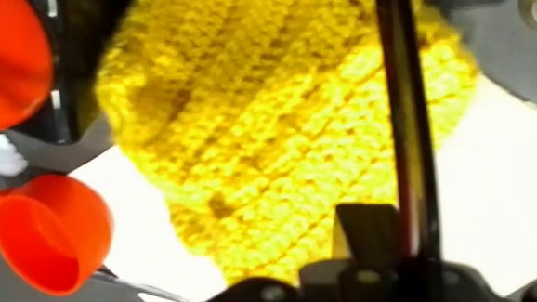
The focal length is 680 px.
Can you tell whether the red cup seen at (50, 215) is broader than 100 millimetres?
No.
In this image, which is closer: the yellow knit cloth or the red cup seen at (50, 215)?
The yellow knit cloth.
